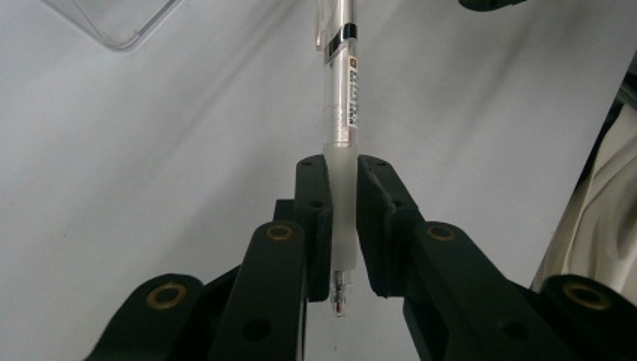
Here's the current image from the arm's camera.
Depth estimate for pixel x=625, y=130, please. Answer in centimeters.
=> 19.7 cm
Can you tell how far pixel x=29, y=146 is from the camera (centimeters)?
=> 13.0 cm
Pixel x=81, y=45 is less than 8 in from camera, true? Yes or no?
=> Yes
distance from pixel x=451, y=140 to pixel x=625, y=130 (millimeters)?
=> 121 mm
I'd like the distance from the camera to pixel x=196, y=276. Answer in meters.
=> 0.136 m
